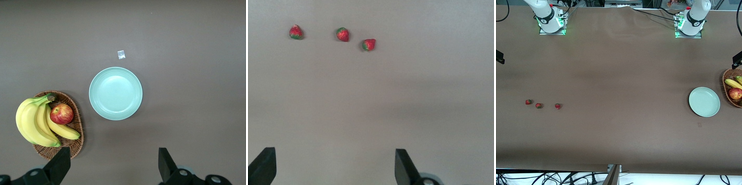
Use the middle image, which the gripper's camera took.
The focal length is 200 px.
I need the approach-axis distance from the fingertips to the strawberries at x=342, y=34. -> Approximately 14.7 in.
